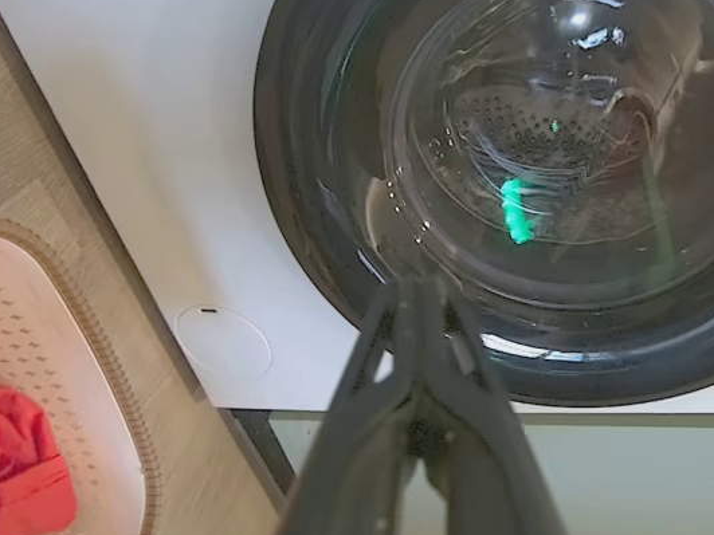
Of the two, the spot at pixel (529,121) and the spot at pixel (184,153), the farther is the spot at pixel (184,153).
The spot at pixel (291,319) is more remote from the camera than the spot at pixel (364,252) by 125 millimetres.
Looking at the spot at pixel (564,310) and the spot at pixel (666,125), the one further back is the spot at pixel (564,310).
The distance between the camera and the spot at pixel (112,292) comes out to 722 millimetres.
